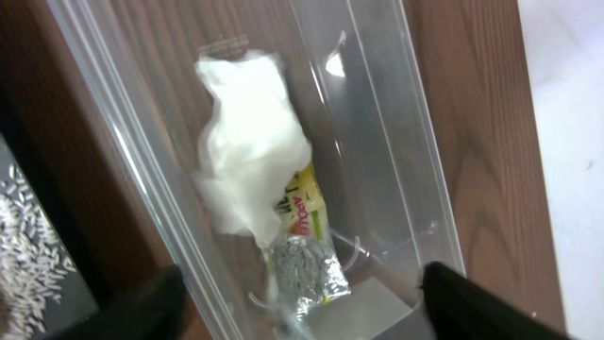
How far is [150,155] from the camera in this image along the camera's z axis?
0.655 ft

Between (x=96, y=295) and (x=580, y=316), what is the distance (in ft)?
1.664

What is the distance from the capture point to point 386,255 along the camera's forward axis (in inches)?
10.80

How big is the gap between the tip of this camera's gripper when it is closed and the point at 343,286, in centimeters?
14.6

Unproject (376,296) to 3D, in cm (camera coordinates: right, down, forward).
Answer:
(5.3, 9.4, 22.8)

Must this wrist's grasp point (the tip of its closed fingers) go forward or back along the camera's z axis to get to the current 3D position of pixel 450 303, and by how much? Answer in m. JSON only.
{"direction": "back", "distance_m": 0.018}

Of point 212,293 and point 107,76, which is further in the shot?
point 212,293

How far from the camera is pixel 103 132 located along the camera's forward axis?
18.9 cm

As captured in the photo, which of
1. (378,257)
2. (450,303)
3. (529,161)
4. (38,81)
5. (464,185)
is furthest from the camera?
(529,161)

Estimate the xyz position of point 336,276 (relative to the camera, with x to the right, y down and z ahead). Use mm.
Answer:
(23, 77, 225)

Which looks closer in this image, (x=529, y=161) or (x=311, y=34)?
(x=311, y=34)

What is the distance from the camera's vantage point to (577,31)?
10.36 inches

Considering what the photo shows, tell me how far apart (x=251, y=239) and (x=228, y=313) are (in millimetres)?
59

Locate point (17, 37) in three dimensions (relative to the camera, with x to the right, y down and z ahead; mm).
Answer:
(-160, -74, 170)

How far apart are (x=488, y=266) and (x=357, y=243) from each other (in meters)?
0.169

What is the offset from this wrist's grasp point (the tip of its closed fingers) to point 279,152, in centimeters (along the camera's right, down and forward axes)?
(-1.5, -4.5, 10.2)

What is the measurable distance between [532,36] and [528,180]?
0.485ft

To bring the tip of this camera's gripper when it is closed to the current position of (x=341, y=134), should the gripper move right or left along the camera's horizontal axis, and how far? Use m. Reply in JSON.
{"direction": "right", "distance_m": 0.030}

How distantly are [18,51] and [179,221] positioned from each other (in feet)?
0.435

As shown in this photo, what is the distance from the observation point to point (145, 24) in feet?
0.624

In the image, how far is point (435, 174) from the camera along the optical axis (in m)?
0.284

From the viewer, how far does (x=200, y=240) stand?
8.55 inches

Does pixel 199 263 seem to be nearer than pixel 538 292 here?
Yes

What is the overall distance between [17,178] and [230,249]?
0.437 feet

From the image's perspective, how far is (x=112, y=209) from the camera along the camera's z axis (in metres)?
0.196

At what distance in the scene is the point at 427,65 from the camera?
269 mm

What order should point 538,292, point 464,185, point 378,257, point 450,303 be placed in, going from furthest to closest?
point 538,292 > point 464,185 > point 378,257 > point 450,303
